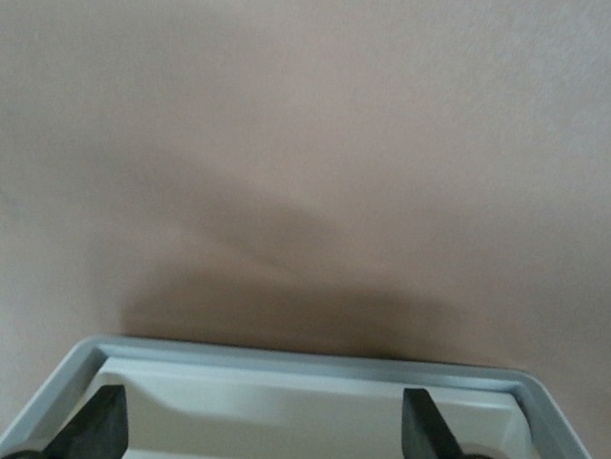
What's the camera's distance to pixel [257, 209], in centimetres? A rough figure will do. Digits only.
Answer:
26
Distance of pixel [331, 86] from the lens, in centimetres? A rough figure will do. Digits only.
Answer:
24
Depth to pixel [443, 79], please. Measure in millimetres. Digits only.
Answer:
231
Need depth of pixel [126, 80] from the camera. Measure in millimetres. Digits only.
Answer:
241
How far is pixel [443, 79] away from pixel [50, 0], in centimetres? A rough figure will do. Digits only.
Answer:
20
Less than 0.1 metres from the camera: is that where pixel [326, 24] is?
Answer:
No
